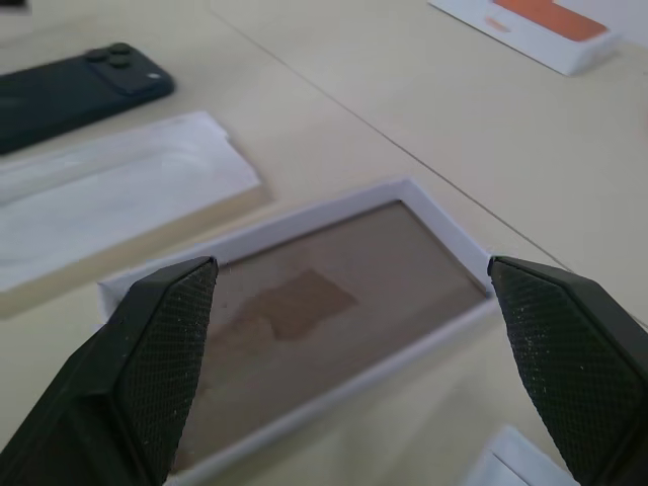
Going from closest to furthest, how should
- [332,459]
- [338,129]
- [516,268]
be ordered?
[516,268] < [332,459] < [338,129]

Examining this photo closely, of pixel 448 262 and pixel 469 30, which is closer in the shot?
pixel 448 262

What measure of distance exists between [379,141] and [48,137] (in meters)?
0.218

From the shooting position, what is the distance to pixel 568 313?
0.231 ft

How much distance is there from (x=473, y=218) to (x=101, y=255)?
8.22 inches

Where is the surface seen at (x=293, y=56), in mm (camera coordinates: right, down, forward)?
(-23, -166, 354)

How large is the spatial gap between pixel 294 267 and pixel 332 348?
0.049m

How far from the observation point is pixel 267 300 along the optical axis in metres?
0.191

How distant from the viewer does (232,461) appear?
0.468ft

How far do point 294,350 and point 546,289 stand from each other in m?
0.118

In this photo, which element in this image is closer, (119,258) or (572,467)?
(572,467)

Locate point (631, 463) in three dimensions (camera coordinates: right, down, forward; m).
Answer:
(0.048, 0.034, 0.060)

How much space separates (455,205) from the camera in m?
0.248

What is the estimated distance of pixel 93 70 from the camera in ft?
0.963

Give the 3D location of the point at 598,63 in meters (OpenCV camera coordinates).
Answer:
(0.290, -0.186, 0.408)

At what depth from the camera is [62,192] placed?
0.226 metres

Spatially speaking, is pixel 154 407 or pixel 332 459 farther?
pixel 332 459

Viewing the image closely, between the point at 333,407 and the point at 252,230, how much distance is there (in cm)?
9.6

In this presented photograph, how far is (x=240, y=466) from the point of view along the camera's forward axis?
0.466ft

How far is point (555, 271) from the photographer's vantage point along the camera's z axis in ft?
0.266

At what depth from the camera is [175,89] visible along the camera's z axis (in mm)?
309

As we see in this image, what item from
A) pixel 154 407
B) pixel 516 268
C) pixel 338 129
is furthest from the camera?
pixel 338 129
